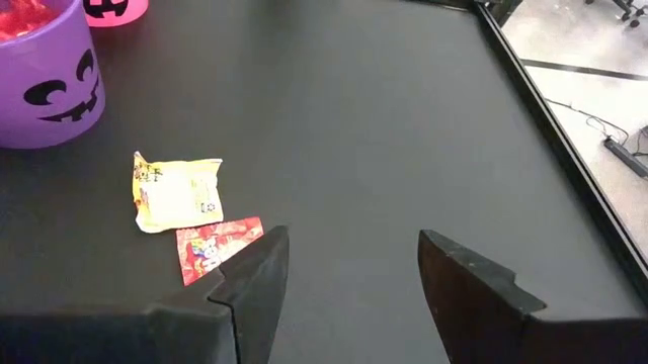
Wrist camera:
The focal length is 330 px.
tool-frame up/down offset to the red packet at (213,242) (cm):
9 down
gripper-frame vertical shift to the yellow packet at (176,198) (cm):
6 down
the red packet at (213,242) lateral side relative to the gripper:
left
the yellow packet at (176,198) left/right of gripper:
left
